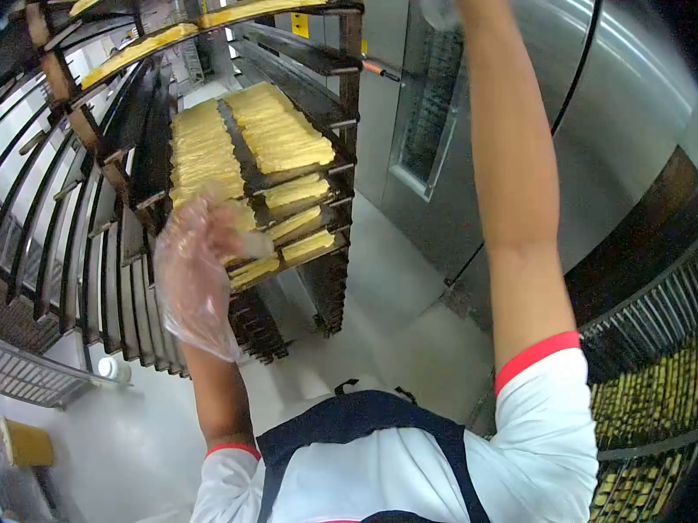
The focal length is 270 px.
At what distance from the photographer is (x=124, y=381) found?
1.064m

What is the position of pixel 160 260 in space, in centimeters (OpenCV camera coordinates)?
(-18.2, -0.2, 21.5)

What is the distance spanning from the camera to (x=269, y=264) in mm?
642

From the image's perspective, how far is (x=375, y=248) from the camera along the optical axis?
6.206 feet

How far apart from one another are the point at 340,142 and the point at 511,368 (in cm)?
44.0

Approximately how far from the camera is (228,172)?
41.7 centimetres

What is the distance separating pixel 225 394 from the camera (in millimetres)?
282

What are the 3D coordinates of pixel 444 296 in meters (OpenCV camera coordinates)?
(0.616, 0.220, 1.653)

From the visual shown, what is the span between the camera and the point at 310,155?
1.437ft

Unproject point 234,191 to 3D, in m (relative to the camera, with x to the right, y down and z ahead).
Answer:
(-0.188, -0.118, 0.409)

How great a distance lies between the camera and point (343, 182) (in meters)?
0.529

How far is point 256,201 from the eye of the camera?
0.504 m

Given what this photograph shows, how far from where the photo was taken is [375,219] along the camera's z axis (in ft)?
6.456
